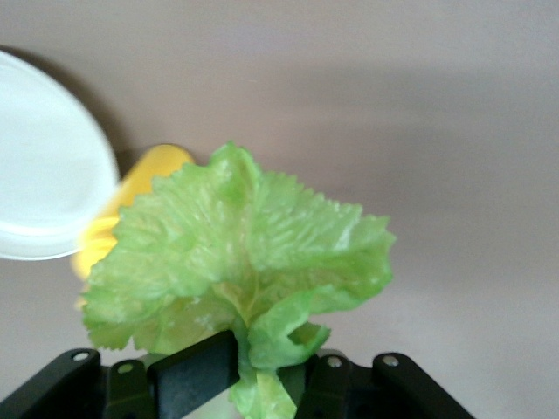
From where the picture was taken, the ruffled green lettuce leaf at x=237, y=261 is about 13 cm away.
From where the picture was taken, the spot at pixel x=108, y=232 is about 18 cm away.
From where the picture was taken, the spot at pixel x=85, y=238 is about 18 cm away.
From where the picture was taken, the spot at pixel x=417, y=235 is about 38 cm away.
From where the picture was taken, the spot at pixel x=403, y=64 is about 28 cm away.
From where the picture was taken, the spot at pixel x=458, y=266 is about 40 cm away.
